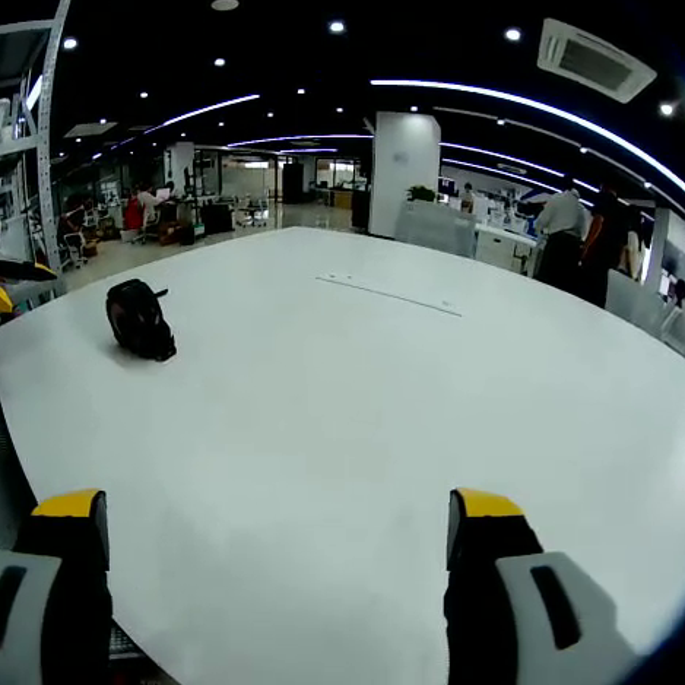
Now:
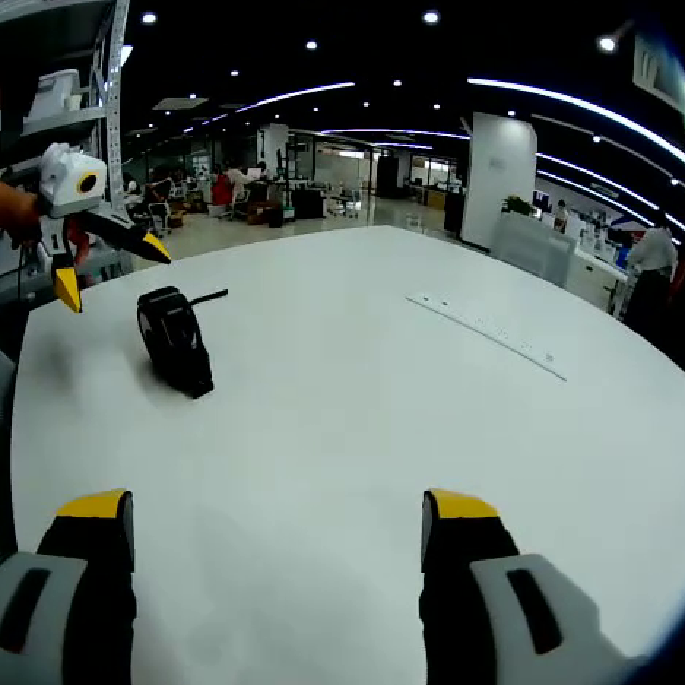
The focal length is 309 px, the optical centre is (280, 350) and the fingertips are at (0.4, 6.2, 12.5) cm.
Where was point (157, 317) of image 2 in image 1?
[128, 301]
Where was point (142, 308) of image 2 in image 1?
[113, 299]
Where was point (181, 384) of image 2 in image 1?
[152, 356]
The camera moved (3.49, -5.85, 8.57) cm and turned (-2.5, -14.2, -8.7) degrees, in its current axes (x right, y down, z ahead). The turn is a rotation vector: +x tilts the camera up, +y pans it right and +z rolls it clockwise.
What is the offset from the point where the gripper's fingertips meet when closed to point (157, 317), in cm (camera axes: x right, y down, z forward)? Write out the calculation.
Match in image 1: (128, 301)
Lens distortion: too large to triangulate
Depth by eye: about 26.0 cm
Right of the camera: about -11.0 cm
Down from the camera: about -3.0 cm
From the fingertips = (right, down, depth) - fingertips = (-11.0, -3.0, 26.0) - (0.4, 6.2, 12.5) = (-11.4, -9.2, 13.5) cm
Between the fingers? no
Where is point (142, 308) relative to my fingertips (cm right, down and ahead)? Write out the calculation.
Match in image 1: (113, 299)
Lens distortion: too large to triangulate
Depth by eye: about 27.0 cm
Right of the camera: about -13.0 cm
Down from the camera: about -4.0 cm
From the fingertips = (right, down, depth) - fingertips = (-13.0, -4.0, 27.0) - (0.4, 6.2, 12.5) = (-13.4, -10.2, 14.5) cm
Between the fingers? no
